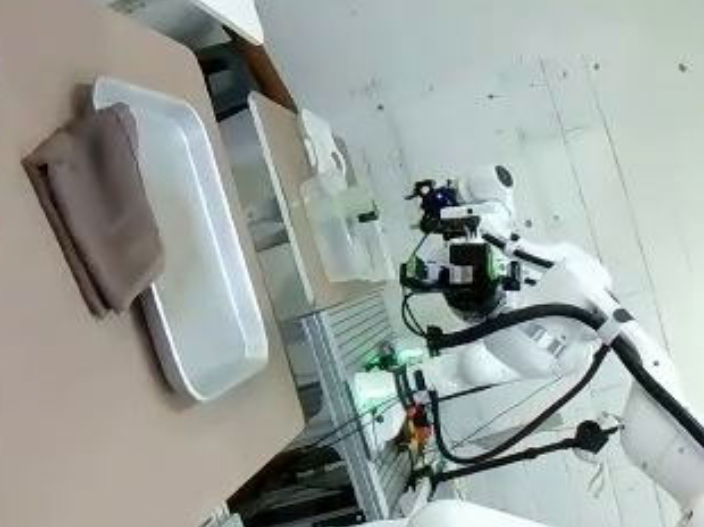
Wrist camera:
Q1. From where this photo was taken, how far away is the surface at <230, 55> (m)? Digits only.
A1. 3.70

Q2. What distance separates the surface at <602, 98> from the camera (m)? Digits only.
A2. 3.66

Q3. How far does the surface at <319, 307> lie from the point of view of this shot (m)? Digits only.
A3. 2.19

